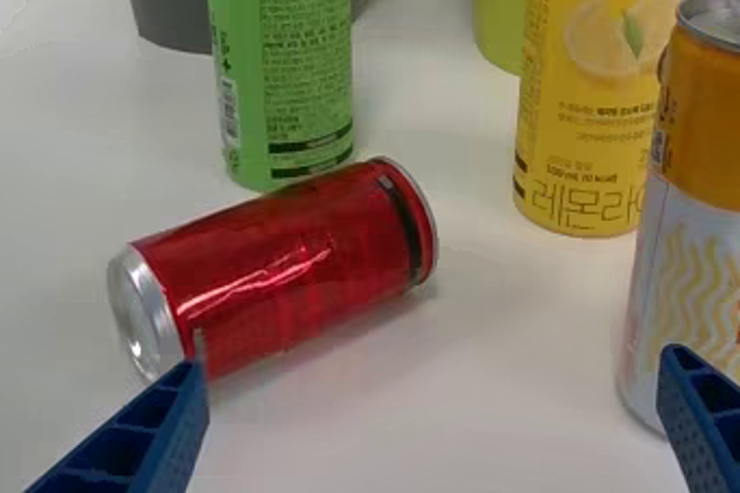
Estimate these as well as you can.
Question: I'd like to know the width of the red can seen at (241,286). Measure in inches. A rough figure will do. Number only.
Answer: 2

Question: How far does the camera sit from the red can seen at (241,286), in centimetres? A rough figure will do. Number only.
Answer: 26

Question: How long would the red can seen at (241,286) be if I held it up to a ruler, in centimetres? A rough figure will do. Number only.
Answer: 11

